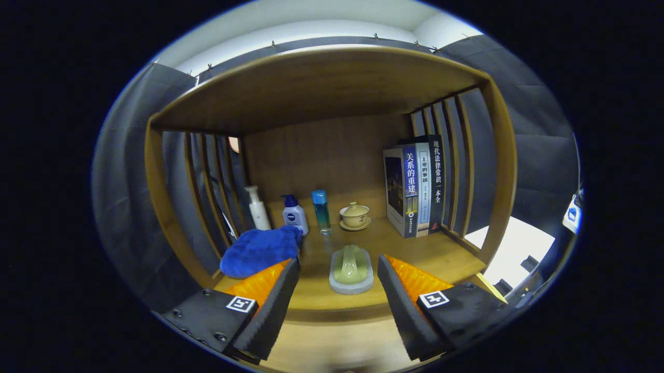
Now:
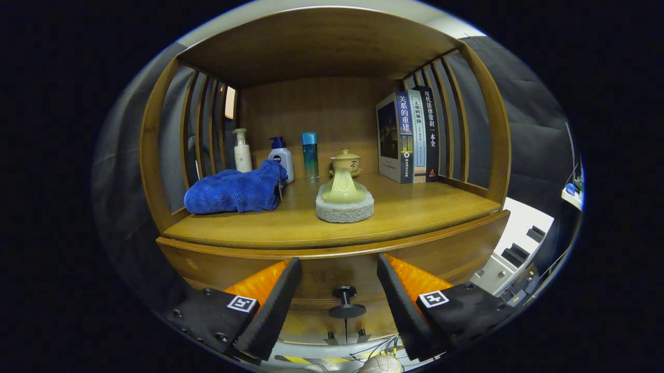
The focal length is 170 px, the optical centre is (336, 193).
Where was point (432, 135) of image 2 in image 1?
[438, 192]
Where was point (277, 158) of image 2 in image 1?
[291, 216]
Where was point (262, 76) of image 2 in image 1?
[262, 125]
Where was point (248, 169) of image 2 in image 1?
[266, 226]
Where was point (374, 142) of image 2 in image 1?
[382, 190]
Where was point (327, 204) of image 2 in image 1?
[338, 284]
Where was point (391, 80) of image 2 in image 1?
[399, 115]
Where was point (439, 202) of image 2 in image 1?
[430, 269]
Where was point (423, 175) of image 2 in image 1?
[426, 229]
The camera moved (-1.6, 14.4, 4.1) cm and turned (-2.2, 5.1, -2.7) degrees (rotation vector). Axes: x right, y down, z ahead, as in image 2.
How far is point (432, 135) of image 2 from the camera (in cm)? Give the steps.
Match in image 1: (438, 192)
Lens distortion: too large to triangulate
Estimated depth: about 32.8 cm
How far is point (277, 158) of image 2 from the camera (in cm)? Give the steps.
Match in image 1: (291, 216)
Lens distortion: too large to triangulate
Estimated depth: about 40.8 cm
